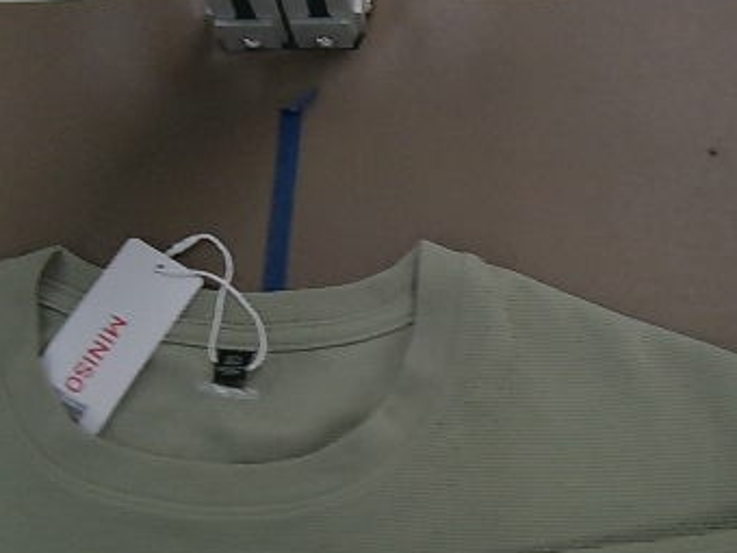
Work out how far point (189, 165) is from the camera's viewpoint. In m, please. 0.452 m.
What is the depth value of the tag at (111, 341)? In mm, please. 430 mm.
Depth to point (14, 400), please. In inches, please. 16.8 in.
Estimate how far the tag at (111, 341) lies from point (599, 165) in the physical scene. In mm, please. 222 mm.
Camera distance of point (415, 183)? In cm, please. 43.8 cm.
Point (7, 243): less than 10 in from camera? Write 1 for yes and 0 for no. 0
